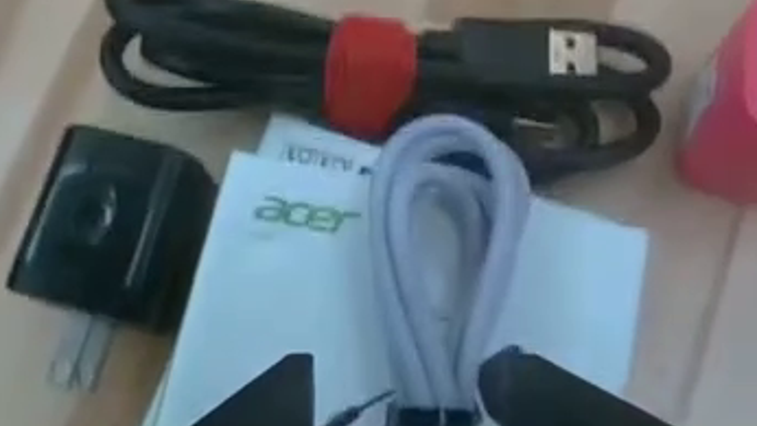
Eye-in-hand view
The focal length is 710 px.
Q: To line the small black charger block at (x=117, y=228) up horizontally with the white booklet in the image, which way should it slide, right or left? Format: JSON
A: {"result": "right"}
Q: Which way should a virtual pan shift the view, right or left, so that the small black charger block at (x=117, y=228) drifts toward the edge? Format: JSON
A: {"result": "right"}
